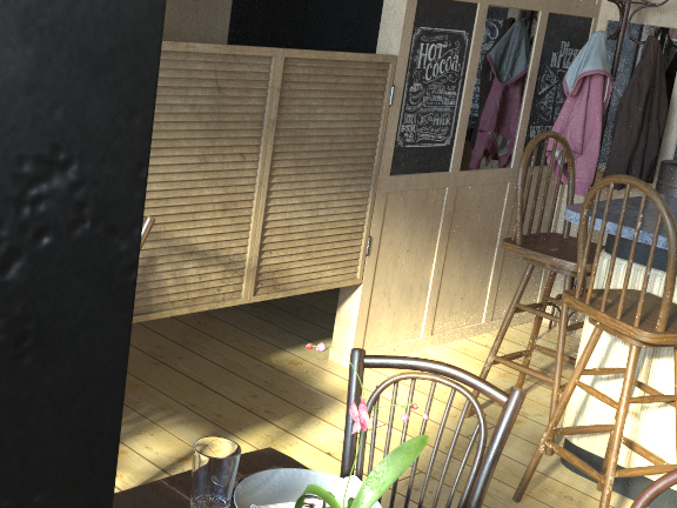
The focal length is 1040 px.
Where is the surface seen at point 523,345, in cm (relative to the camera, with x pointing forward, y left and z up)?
(538, -93, -46)

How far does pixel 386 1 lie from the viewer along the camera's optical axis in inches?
171

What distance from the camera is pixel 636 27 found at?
532 centimetres

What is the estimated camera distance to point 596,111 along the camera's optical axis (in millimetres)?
5074

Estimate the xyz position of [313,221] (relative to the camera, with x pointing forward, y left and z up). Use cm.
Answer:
(422, 10, 13)

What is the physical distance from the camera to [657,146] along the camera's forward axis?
5160 millimetres

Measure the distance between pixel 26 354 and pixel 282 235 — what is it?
3849mm

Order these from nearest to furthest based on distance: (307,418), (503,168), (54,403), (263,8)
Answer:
(54,403) < (307,418) < (503,168) < (263,8)

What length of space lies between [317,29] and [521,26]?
55.7 inches

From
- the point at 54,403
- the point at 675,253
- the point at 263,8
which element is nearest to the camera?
the point at 54,403

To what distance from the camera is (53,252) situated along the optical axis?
26 centimetres

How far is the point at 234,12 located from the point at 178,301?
2.34 metres

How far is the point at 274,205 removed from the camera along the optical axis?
13.2ft

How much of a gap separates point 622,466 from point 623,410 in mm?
588

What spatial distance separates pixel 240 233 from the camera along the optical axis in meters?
3.93

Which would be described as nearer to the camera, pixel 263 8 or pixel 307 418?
pixel 307 418

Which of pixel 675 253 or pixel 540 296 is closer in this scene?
pixel 675 253

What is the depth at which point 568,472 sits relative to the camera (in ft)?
13.1

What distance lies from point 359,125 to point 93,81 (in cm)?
405

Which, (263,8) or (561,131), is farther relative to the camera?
(263,8)

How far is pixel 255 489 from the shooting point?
1898mm

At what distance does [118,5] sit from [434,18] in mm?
4317

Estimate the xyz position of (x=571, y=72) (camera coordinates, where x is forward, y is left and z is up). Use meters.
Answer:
(5.12, -1.13, 0.88)
